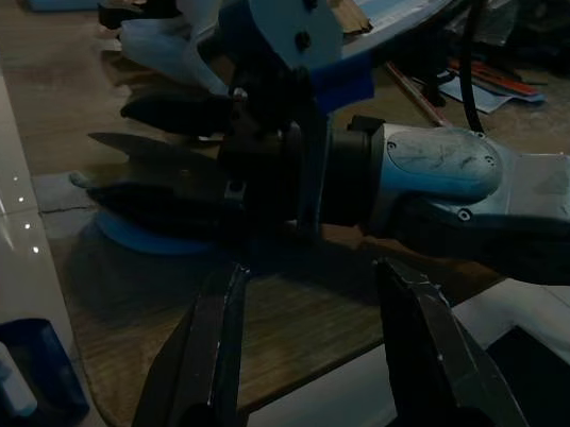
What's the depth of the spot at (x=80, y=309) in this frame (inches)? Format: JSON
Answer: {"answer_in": 7.3}
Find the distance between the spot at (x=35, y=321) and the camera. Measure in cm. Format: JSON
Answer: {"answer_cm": 85.7}
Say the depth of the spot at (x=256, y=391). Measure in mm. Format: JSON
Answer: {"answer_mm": 169}
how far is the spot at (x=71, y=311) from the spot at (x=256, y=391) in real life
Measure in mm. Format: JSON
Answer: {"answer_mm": 86}
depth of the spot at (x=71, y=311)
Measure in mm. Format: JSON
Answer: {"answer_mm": 184}
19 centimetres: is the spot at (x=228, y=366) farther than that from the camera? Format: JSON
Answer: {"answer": false}
